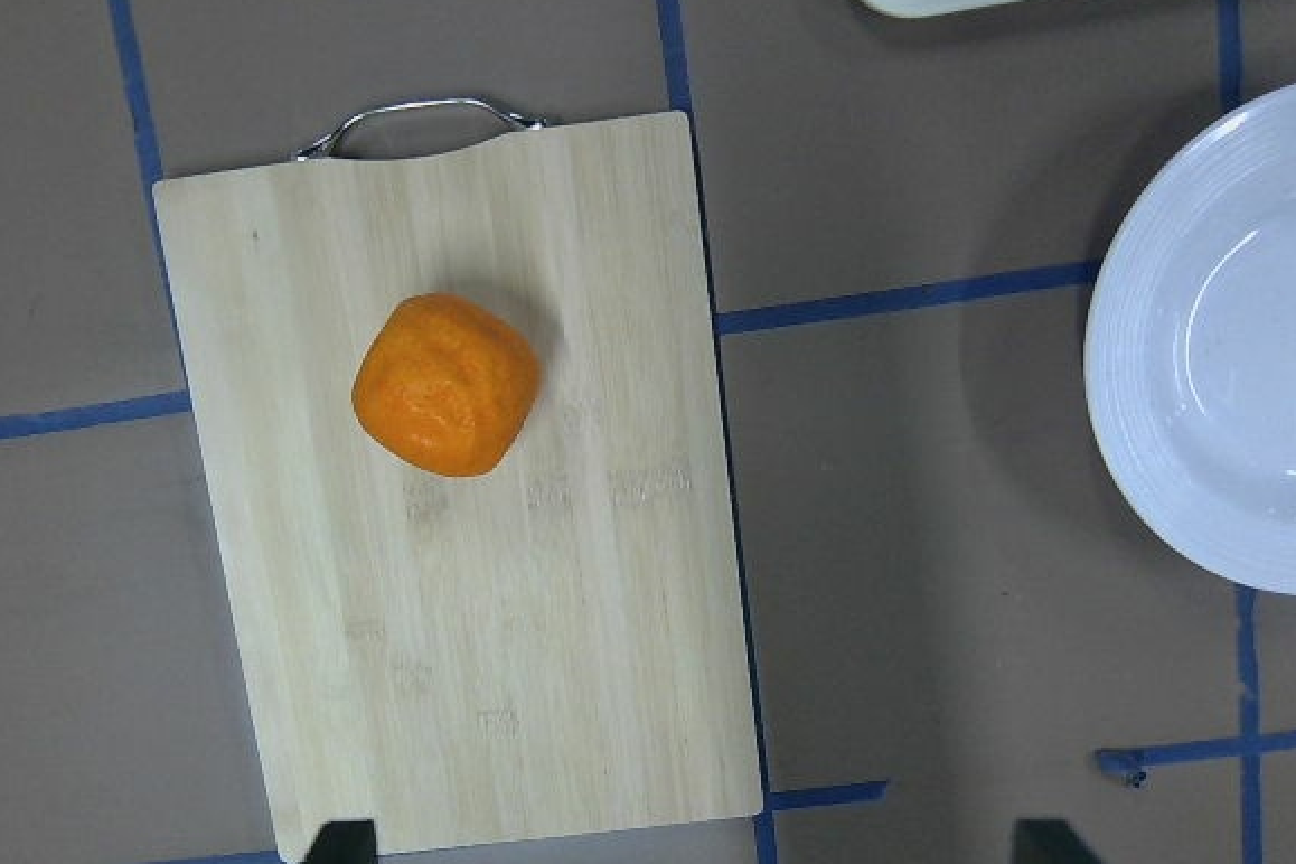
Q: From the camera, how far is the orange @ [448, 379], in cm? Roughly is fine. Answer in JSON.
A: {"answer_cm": 40}
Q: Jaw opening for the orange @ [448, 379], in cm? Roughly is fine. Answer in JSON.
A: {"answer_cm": 7}
